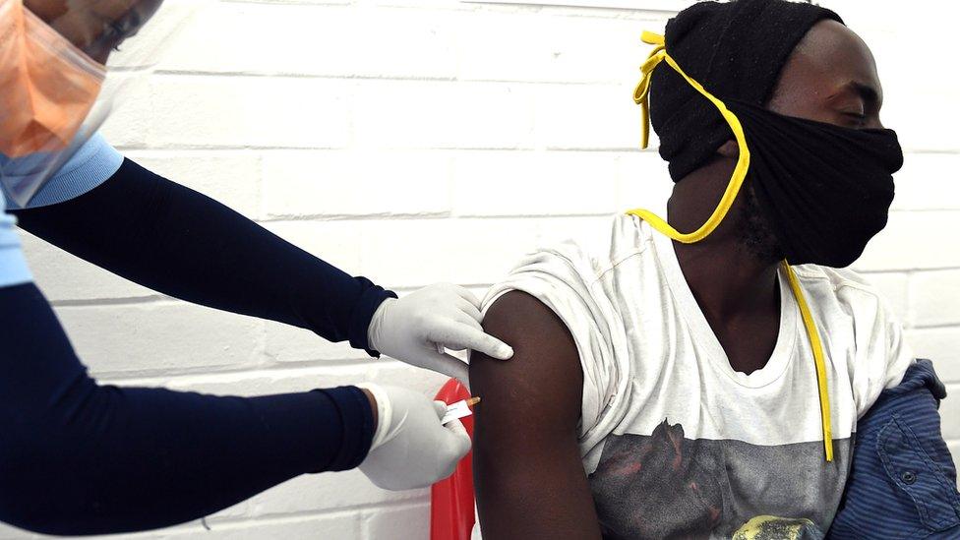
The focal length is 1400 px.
Would the spot at 934,90 be more than 4m from the camera in this shot? No.
Is it more than 0.6m from the camera to the white latex glove @ 433,330? Yes.
Distance from camera to the black face mask @ 795,176: does it exceed 0.7m? Yes.
Check if the navy blue sleeve @ 206,254 is closer to camera than the spot at 616,134. Yes.
How far would I have to move to get from the black face mask @ 795,176 to the white latex glove @ 433,330 in a straight line in meters? ~0.37m.
From where this photo was taken, how far away is the white t-shirt @ 694,395 in meters? ~1.32m.
Who's closer to the camera, the spot at 419,61 or the yellow tie cord @ 724,209? The yellow tie cord @ 724,209.
